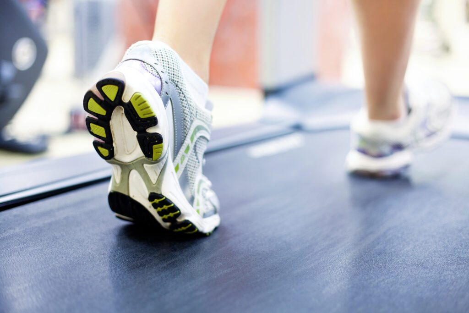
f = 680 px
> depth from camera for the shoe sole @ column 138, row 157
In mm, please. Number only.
646
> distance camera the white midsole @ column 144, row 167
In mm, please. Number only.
653
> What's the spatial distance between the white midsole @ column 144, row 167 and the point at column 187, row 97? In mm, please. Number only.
85
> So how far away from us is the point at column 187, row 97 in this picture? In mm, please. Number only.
681
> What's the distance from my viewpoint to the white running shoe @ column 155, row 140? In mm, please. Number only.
623
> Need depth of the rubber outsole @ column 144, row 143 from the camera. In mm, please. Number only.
626
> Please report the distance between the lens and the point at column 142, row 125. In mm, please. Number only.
619
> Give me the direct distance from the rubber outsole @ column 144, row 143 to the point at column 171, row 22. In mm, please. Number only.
130
